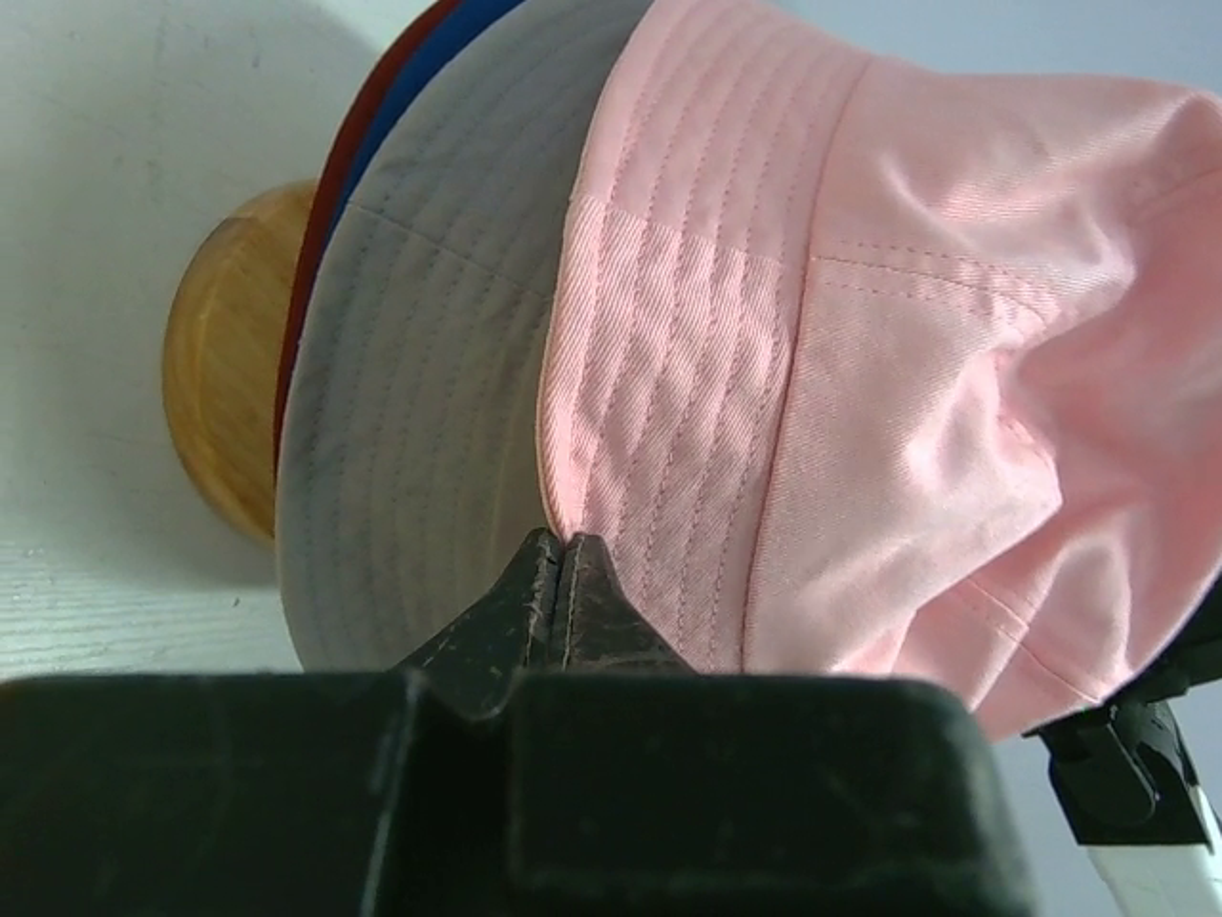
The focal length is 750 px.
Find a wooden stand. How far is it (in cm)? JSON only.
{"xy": [231, 304], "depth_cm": 24.8}
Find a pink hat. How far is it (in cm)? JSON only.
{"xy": [881, 396], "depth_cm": 15.1}
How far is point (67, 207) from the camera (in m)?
0.219
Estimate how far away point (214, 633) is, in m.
0.280
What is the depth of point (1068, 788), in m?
0.380
